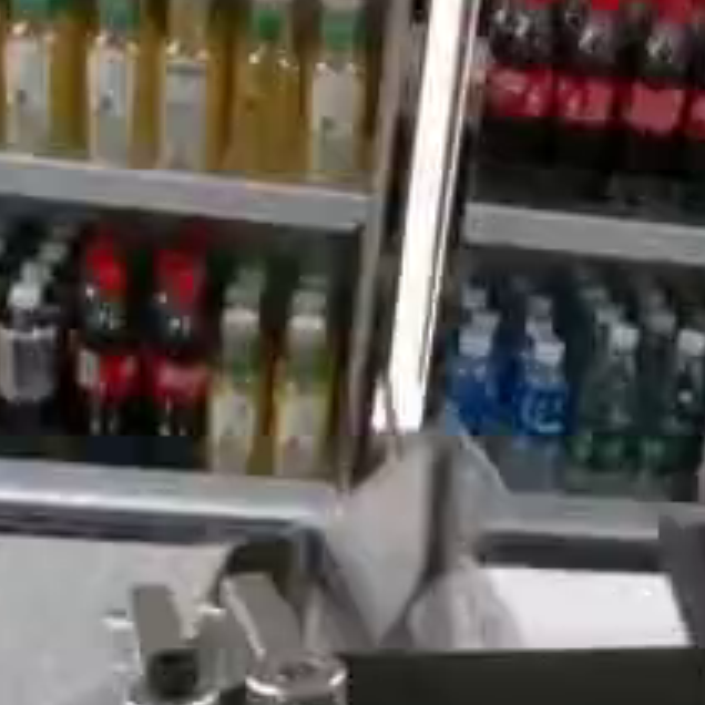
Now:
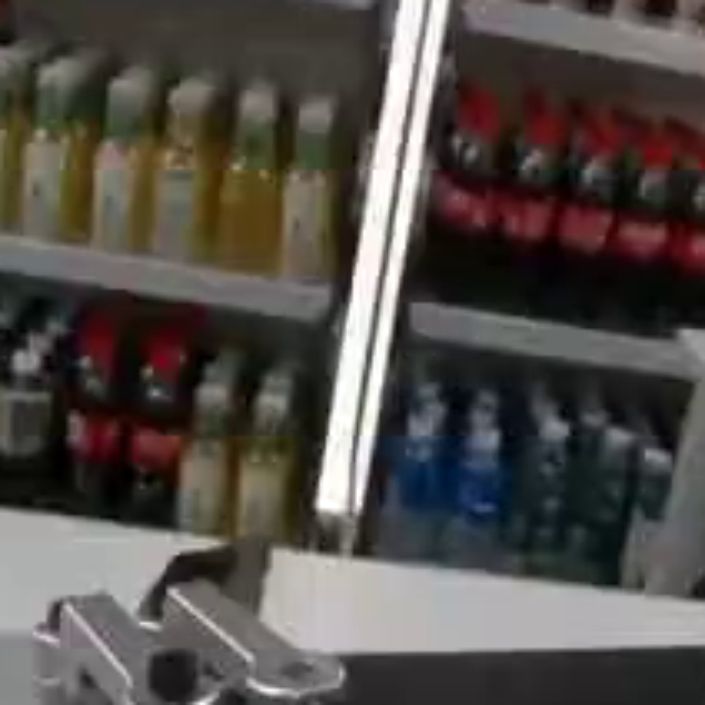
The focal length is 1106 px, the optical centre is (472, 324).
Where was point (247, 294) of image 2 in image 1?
[271, 204]
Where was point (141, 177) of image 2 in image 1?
[141, 75]
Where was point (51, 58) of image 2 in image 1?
out of view
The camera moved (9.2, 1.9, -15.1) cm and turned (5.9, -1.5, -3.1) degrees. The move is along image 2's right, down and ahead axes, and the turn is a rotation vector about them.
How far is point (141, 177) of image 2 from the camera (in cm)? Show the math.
In image 1: (141, 75)
Lens distortion: small
Without the rotation = (141, 75) rotated by (-5.9, 1.5, 3.1) degrees = (189, 177)
Shift in x = 189 - 141 = 48 px
Pixels from centre = 189 - 472 = -283 px
Depth = (focal length × move right - pixels from centre × move ahead) / shift = (1106 × 9.2 - (-283) × (-15.1)) / 48 = (10175.2 - 4273.3) / 48 = 5901.9 / 48 = 123.0 cm
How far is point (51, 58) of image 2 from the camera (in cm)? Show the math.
In image 1: out of view, so can't triangulate
Estimated depth ≈ 131.7 cm
